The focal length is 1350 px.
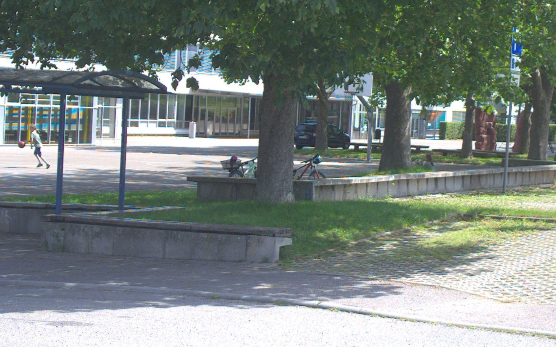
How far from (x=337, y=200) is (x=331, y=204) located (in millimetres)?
1870

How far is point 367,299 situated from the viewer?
43.5 ft

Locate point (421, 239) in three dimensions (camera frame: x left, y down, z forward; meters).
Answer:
(-1.93, 0.88, 18.13)

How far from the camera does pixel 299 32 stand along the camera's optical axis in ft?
52.7

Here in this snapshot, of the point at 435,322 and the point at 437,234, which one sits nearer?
the point at 435,322

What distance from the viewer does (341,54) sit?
16781 mm

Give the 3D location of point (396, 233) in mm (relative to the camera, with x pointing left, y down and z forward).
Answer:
(-1623, 820, 18408)

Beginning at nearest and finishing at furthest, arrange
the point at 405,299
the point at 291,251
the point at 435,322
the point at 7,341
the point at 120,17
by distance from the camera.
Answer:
the point at 7,341
the point at 435,322
the point at 405,299
the point at 120,17
the point at 291,251

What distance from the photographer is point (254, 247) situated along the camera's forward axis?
16.2 metres

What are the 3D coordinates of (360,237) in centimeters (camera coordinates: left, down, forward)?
(-109, 84, 1776)

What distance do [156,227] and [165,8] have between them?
3.38 meters

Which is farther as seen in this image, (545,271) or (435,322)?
(545,271)

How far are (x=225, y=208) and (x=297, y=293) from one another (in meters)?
5.59

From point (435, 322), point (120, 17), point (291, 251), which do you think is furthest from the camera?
point (291, 251)

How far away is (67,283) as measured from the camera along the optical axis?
14875 mm

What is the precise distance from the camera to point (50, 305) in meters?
13.3

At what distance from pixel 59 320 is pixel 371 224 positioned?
7.01 m

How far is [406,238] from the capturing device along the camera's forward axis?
18.3 metres

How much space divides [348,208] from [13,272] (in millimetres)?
5304

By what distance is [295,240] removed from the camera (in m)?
16.2

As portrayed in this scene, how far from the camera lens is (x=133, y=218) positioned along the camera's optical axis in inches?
727

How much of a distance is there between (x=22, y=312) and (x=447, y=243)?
6711mm

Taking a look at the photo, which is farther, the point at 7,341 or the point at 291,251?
the point at 291,251
